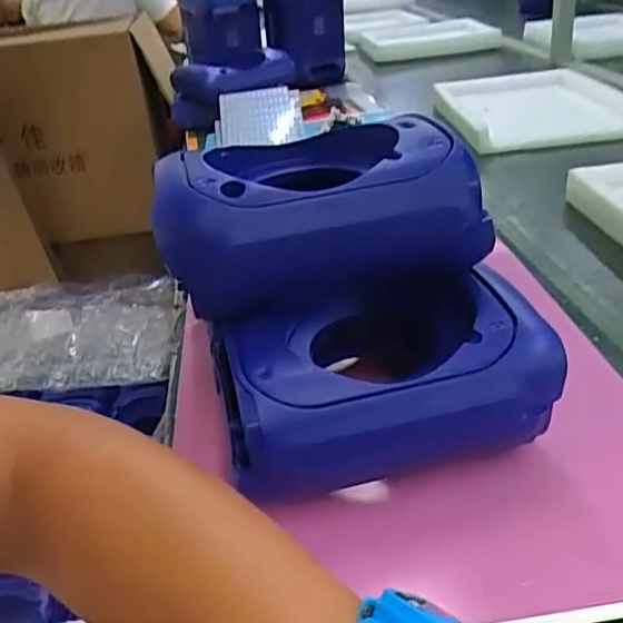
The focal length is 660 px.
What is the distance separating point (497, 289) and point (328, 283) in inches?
4.83

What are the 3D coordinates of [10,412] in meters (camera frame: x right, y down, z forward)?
(-0.141, 0.047, 0.310)

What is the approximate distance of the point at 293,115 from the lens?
4.541 ft

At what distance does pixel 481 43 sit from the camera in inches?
97.17

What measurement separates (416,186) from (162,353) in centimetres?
119.1

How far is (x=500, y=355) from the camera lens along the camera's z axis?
44.1cm

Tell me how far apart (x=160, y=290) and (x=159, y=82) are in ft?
2.078

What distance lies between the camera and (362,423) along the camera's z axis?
41.8 cm

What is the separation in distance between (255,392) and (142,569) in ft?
0.535

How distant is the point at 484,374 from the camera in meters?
0.435

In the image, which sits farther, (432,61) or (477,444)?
(432,61)

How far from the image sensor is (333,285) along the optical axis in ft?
1.642

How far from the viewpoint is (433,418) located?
16.80 inches

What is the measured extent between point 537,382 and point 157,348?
1.245 m

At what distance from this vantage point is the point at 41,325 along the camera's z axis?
5.595ft

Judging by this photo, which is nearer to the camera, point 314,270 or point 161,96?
point 314,270

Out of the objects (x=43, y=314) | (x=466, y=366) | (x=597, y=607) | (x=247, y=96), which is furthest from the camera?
(x=43, y=314)

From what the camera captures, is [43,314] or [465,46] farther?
[465,46]

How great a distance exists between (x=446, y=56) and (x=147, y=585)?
2516mm

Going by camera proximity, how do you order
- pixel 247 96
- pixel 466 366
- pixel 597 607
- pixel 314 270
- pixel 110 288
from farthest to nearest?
pixel 110 288 → pixel 247 96 → pixel 314 270 → pixel 466 366 → pixel 597 607

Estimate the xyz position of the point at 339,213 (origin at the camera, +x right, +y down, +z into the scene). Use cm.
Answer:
(1.9, -6.5, 43.4)

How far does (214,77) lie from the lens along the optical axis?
1646 mm

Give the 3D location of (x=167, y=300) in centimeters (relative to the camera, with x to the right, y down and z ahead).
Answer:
(-39.6, -2.9, 181.5)
